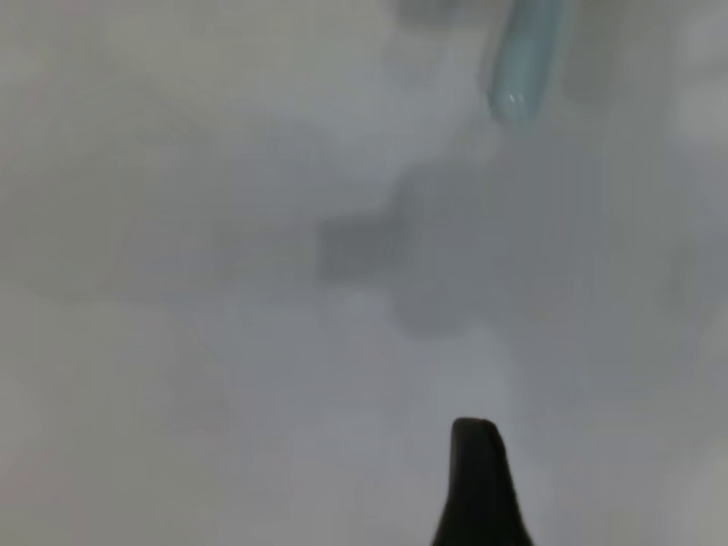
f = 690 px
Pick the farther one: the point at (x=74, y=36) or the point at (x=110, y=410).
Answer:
The point at (x=110, y=410)
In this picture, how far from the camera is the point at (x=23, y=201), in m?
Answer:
0.245 m
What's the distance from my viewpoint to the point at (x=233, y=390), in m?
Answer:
0.264 m
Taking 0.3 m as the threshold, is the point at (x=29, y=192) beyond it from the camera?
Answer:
No
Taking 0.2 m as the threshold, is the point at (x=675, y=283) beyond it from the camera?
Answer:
Yes
